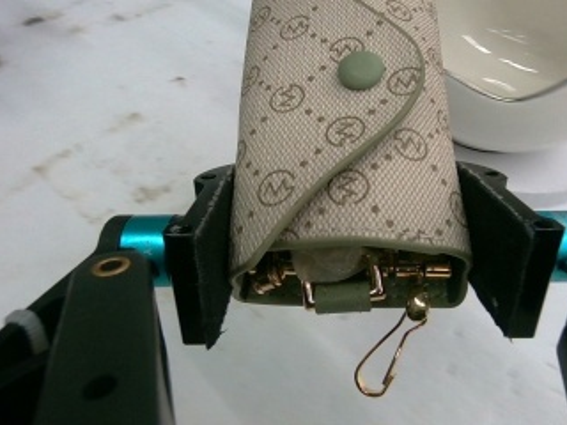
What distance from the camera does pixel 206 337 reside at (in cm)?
8.6

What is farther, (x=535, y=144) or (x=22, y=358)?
(x=535, y=144)

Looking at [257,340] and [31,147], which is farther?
[31,147]

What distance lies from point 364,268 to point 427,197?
0.075 ft

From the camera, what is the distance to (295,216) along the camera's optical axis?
87mm

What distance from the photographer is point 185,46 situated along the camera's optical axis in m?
0.337

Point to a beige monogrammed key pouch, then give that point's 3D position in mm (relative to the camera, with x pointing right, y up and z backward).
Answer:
(339, 124), at (13, 21, -90)

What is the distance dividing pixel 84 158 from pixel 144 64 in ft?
0.356

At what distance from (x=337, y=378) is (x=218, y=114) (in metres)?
0.195

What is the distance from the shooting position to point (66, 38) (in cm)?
34.7

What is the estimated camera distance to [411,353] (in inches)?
6.84

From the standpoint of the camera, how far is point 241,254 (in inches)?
3.56

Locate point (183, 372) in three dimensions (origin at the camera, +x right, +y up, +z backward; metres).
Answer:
(-0.044, -0.070, -0.173)

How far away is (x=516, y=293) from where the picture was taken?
76 mm

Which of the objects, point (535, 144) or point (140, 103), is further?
point (140, 103)

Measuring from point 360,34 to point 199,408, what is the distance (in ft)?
0.504

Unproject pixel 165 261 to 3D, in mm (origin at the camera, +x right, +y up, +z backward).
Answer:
(-23, -10, -79)

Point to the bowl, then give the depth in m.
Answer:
[541, 61], 0.230 m

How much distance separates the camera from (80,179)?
0.244 meters
